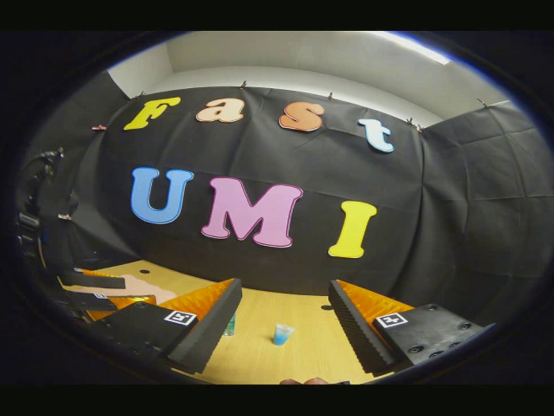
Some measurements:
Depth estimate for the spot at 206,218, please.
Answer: 0.699 meters.
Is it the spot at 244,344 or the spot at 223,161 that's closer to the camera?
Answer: The spot at 244,344.
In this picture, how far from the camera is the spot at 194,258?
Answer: 0.704 meters.
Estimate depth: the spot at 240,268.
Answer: 0.704 meters.
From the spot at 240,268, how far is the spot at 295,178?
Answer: 0.492 meters.
